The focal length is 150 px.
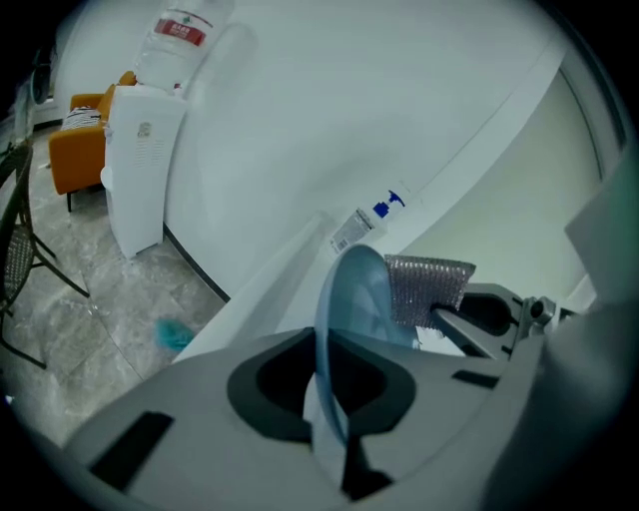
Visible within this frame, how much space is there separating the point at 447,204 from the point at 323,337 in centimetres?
45.1

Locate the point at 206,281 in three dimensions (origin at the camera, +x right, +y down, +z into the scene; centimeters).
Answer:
(-68.6, 16.4, 78.7)

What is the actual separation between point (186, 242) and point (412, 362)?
103.5cm

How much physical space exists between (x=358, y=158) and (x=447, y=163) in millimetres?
235

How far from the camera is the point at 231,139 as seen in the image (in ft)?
1.302

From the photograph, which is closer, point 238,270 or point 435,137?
point 435,137

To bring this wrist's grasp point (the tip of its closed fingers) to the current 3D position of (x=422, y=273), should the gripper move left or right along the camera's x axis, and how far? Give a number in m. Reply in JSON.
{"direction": "right", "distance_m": 0.097}

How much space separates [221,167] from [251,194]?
0.174 m

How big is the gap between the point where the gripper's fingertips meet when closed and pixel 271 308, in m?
0.075

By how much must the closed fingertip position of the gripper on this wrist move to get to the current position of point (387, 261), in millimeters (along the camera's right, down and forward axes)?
(70, -46, 51)

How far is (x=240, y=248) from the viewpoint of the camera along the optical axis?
0.582m

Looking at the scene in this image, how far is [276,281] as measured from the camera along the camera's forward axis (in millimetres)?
177

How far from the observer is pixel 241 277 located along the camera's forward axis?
66.2cm

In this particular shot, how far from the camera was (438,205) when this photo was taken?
0.329 m

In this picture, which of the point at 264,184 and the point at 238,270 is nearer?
the point at 264,184

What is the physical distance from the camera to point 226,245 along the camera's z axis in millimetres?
600

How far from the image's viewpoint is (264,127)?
0.360m

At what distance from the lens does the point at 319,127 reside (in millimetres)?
331

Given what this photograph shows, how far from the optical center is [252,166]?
42.3 centimetres

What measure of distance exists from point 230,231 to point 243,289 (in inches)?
20.44

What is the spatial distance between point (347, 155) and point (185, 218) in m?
0.819

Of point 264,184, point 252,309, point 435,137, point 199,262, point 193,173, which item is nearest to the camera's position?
point 252,309

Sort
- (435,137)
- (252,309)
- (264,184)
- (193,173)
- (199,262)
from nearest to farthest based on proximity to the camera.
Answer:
(252,309)
(435,137)
(264,184)
(193,173)
(199,262)

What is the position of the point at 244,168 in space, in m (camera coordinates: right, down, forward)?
(-0.249, -0.291, 0.432)

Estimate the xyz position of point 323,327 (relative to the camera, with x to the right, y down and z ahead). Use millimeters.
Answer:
(3, 50, 98)

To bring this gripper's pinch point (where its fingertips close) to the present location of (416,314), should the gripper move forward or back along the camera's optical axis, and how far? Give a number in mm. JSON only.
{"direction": "forward", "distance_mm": 64}
